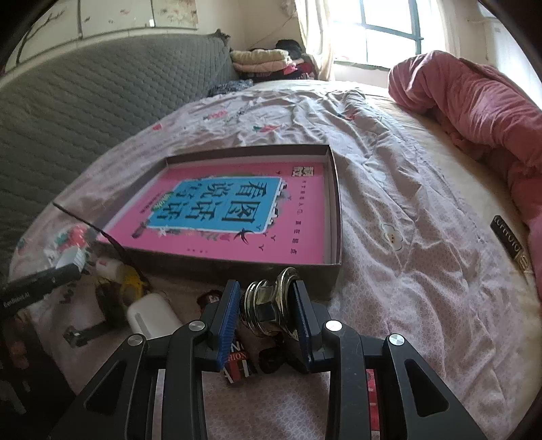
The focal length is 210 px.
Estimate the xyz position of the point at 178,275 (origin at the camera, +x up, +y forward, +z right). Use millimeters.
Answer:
(-39, 175, -81)

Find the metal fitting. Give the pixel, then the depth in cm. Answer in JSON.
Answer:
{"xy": [271, 311], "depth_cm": 9.8}

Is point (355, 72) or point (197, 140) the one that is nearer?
point (197, 140)

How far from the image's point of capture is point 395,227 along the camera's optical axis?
0.19 meters

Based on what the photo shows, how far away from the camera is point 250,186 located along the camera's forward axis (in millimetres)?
273

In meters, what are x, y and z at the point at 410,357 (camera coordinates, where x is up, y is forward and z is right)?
(-0.044, 0.050, 0.050)

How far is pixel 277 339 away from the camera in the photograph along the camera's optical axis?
0.13 meters

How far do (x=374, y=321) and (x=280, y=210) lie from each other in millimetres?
147

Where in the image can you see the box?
[334, 217]

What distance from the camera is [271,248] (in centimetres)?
18.6

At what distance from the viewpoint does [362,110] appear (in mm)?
435

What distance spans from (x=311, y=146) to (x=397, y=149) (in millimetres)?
154

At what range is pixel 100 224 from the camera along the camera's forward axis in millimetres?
228

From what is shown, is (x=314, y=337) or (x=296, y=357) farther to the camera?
(x=296, y=357)

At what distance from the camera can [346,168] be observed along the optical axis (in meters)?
0.27

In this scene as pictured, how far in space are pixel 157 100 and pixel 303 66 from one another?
1671 millimetres

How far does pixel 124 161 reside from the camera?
1.479 feet

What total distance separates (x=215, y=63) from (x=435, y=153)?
155.6cm

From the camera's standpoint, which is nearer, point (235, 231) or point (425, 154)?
point (235, 231)
